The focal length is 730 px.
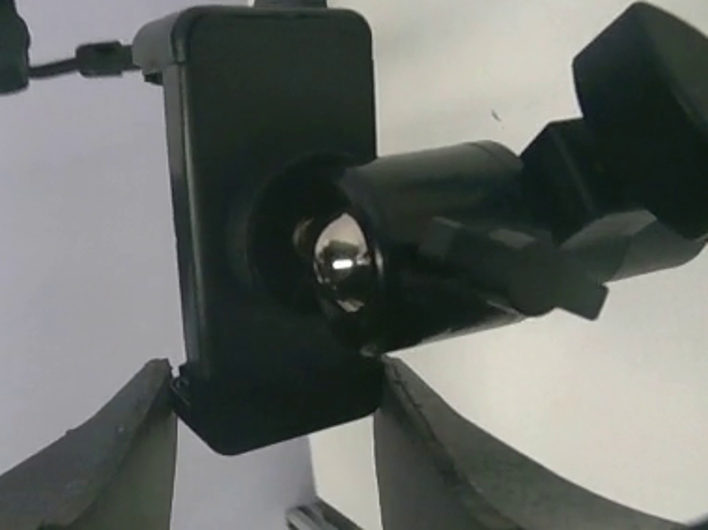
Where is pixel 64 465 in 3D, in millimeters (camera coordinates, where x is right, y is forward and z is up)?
(-36, 87, -25)

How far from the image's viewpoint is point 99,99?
2.033ft

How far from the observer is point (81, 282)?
611 mm

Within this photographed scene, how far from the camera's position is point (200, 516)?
657mm

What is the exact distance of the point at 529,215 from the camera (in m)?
0.129

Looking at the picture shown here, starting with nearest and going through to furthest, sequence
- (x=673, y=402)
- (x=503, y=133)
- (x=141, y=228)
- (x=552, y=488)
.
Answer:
(x=552, y=488), (x=673, y=402), (x=503, y=133), (x=141, y=228)

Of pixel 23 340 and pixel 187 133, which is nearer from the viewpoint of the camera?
pixel 187 133

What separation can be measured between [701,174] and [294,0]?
0.423 m

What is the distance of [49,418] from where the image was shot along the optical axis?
23.50 inches

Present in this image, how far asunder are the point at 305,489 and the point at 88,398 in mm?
230

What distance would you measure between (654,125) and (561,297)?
0.034 m

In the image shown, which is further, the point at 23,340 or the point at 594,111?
the point at 23,340

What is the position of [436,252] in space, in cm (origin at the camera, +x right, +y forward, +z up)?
(1.2, 10.8, 0.2)

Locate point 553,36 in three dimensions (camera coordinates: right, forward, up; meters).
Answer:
(0.080, 0.305, 0.092)

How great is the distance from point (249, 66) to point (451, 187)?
40mm

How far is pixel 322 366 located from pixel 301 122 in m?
0.045

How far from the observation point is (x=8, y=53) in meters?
0.400

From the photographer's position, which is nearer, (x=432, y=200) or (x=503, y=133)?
(x=432, y=200)

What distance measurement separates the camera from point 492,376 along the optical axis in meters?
0.376

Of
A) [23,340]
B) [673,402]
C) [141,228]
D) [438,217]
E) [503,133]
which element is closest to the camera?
[438,217]

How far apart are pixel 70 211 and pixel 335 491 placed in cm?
32.4

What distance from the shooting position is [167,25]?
4.71 inches

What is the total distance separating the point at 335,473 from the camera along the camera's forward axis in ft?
1.901
